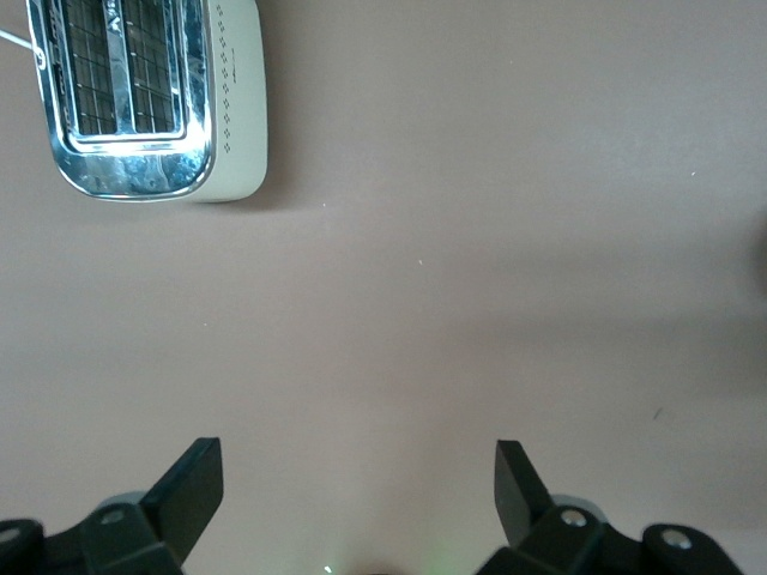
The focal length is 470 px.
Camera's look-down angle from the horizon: 79°
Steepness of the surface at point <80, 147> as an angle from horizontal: 2°
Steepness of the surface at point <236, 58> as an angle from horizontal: 89°
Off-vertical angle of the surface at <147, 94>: 30°
